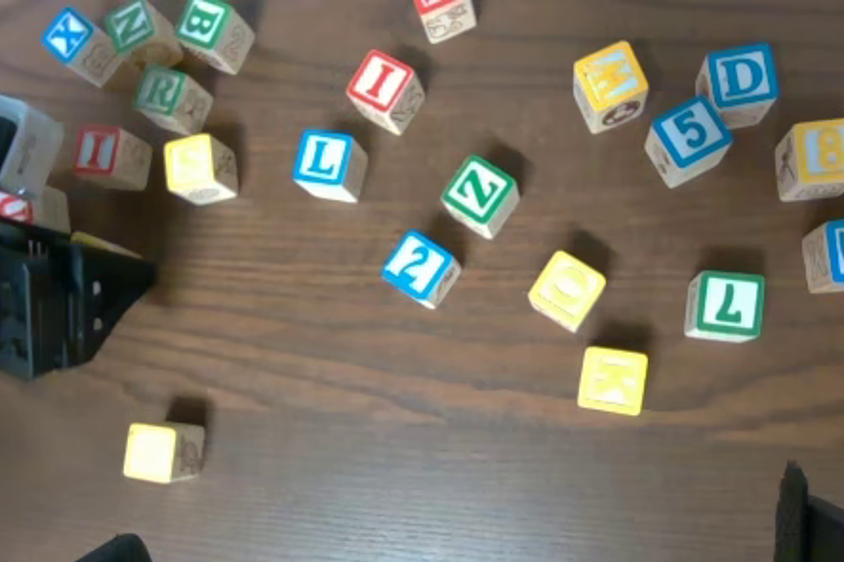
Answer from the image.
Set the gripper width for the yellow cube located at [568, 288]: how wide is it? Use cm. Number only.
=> 3.0
